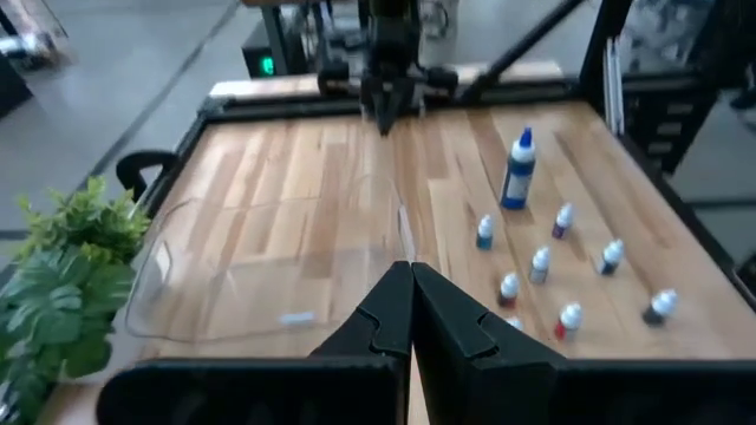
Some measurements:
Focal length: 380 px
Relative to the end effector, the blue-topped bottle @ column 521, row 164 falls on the right.
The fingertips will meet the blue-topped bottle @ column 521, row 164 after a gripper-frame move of 0.162 m to the right, 0.046 m down and 0.369 m forward.
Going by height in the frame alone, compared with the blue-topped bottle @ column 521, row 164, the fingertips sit lower.
